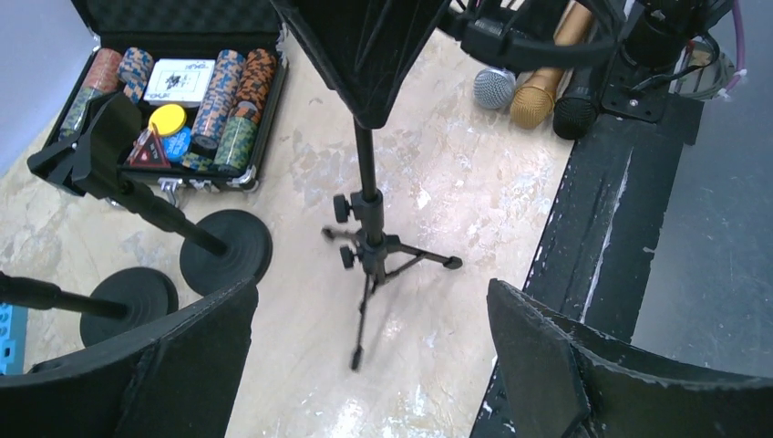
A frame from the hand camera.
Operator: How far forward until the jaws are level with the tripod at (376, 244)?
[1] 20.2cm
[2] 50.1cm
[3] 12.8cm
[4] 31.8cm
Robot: [3] 12.8cm
